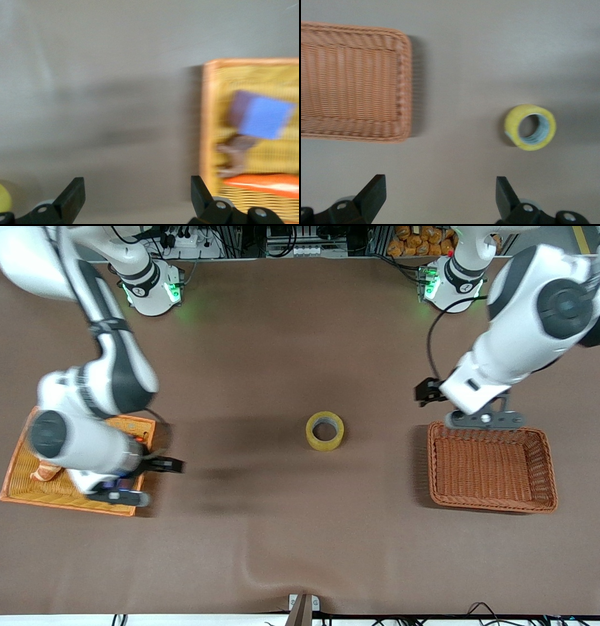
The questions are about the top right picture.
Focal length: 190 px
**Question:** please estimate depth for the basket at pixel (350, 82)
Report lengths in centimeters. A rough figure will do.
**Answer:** 45 cm.

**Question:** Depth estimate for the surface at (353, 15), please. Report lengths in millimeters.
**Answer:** 429 mm.

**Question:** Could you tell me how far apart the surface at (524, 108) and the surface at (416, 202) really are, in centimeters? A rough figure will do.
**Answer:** 40 cm.

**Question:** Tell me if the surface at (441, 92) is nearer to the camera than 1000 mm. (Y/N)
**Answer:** Y.

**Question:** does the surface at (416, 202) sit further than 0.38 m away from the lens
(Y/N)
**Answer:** Y.

